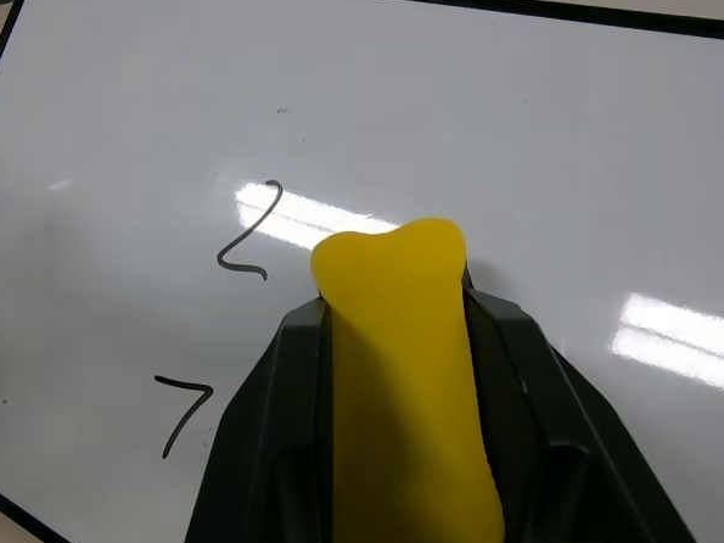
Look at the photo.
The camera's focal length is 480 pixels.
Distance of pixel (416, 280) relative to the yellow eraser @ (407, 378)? 2.0 centimetres
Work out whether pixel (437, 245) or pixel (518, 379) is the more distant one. pixel (437, 245)
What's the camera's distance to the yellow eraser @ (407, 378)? 8.8 centimetres
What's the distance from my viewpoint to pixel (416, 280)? 9.6 centimetres
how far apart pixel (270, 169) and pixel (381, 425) 11.4 centimetres
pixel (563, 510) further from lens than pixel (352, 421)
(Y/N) N
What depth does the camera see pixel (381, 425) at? 8.5 centimetres
